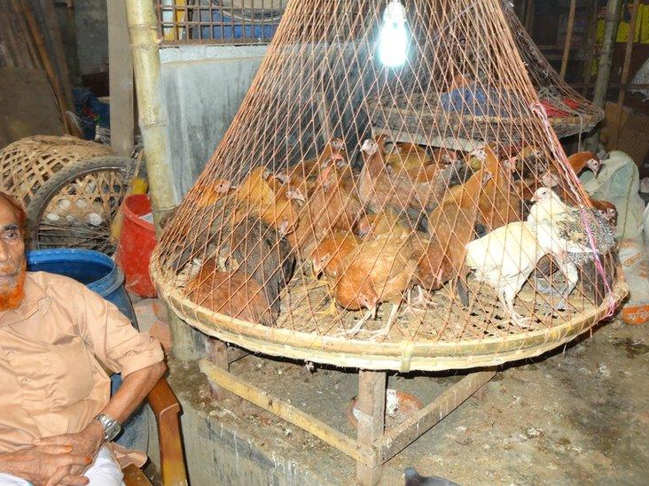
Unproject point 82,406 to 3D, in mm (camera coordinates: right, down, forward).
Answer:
(-871, 593, 1970)

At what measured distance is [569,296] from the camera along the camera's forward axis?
2165mm

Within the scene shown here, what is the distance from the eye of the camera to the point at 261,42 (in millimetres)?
3246

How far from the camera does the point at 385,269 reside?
1932 mm

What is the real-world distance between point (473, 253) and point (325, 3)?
114cm

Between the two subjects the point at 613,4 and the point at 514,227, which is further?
the point at 613,4

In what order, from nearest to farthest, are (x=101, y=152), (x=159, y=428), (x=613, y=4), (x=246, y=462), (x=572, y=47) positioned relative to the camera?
(x=159, y=428) < (x=246, y=462) < (x=101, y=152) < (x=613, y=4) < (x=572, y=47)

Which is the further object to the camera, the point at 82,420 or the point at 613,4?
the point at 613,4

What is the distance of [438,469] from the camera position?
2.33 metres

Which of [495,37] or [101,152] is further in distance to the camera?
[101,152]

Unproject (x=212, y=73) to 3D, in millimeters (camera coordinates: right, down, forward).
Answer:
(-600, -911, 2889)

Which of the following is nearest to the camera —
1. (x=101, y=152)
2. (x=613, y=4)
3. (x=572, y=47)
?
(x=101, y=152)

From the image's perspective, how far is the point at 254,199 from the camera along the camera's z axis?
8.03 feet

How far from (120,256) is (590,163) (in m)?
2.98

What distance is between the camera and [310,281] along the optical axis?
251 cm

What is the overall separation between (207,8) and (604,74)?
4.34 metres

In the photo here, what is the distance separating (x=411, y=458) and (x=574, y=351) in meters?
1.37

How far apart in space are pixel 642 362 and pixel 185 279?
261 centimetres

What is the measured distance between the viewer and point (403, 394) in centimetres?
288

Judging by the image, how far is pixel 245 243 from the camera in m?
2.20

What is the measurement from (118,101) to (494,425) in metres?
3.69

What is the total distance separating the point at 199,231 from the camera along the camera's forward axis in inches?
87.7

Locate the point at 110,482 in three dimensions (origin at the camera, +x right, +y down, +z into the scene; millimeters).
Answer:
(-727, 815, 1850)
